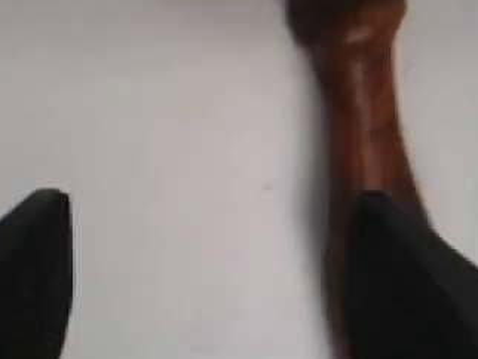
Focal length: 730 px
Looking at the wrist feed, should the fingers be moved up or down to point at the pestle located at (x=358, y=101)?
up
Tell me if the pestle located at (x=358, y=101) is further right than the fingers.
Yes
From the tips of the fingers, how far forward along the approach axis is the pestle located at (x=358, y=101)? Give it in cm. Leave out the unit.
4.5
